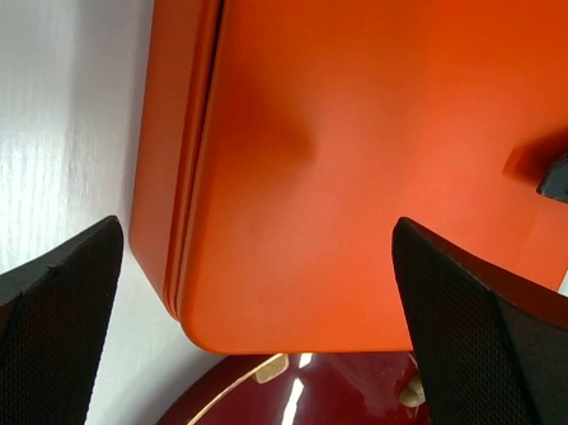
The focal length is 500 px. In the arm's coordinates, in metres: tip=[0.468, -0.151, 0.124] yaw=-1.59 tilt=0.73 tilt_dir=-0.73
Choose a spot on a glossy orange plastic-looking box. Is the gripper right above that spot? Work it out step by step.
Glossy orange plastic-looking box: pixel (381, 51)
Spot straight below the gripper: (210, 196)
Error right in the image: about 0.057 m
Error up in the image: about 0.049 m
Image right, in the arm's axes = (cos(yaw), sin(yaw)) = (cos(-1.59), sin(-1.59)) = (-0.019, -1.000)
Image up, in the arm's axes = (-sin(yaw), cos(yaw)) = (1.000, -0.019)
Move = error right * image right + error up * image up = 0.057 * (-0.019, -1.000) + 0.049 * (1.000, -0.019) = (0.048, -0.058) m
New position = tip + move = (0.468, -0.151) + (0.048, -0.058) = (0.516, -0.209) m
Distance to move = sqrt(0.048^2 + (-0.058)^2) = 0.075 m
Lined up (within 0.02 m)? 0.075 >= 0.02, so no
